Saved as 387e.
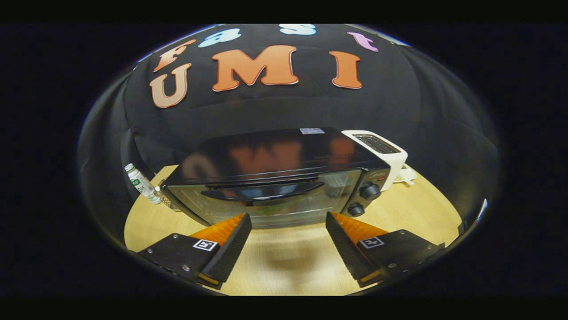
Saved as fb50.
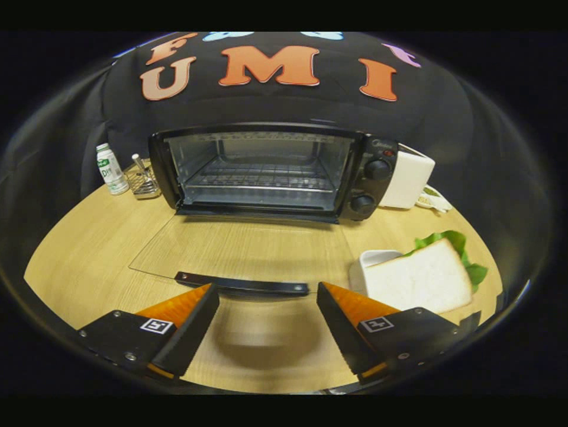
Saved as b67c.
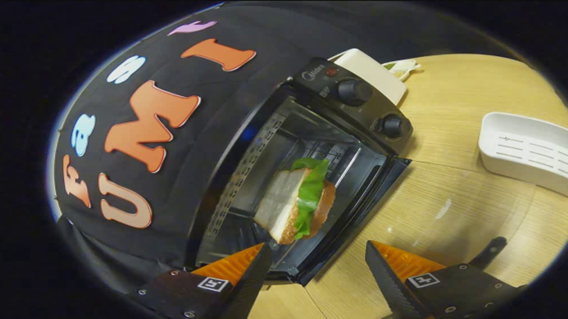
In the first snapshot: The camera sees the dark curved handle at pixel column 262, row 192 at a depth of 164 millimetres.
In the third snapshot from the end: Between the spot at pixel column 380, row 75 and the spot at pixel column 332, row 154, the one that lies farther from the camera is the spot at pixel column 380, row 75.
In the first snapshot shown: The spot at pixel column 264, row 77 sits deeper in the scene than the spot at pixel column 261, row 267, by 292 millimetres.
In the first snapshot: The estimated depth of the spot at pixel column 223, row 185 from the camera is 167 millimetres.
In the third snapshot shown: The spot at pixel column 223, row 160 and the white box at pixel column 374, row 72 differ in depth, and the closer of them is the spot at pixel column 223, row 160.
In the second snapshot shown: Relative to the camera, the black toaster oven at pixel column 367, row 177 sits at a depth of 251 millimetres.
